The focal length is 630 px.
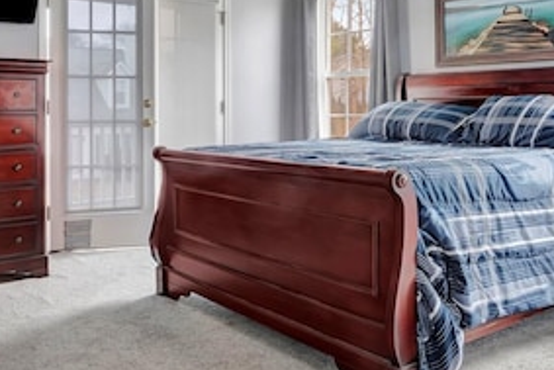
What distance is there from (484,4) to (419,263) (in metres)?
2.74

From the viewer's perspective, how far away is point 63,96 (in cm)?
440

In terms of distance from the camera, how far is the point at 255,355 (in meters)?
2.73

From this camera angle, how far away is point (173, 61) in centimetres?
497

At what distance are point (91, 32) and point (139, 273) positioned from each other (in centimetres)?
181

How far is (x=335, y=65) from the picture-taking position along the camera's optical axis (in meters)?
5.74

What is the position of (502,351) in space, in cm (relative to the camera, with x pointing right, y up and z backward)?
(93, -69, -291)

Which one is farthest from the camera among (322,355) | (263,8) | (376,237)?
(263,8)

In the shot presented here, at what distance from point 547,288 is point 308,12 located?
3.48m

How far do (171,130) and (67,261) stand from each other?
1361 millimetres

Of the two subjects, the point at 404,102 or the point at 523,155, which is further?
the point at 404,102

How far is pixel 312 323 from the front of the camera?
261 centimetres

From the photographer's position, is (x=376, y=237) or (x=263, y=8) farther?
(x=263, y=8)

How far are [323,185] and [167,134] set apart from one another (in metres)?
2.72

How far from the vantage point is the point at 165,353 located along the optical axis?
2.72 m

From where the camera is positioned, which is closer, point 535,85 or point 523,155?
point 523,155

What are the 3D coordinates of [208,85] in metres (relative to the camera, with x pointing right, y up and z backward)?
(-0.59, 0.85, -5.24)

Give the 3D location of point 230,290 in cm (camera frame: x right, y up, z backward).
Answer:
(-24, -50, -306)

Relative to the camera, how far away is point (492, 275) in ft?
8.64

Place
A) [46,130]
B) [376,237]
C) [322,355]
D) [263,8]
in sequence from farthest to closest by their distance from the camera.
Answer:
[263,8]
[46,130]
[322,355]
[376,237]

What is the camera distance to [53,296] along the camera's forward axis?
3490 millimetres

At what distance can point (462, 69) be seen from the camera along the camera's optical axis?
15.2 feet

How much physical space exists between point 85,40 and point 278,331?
2736 millimetres
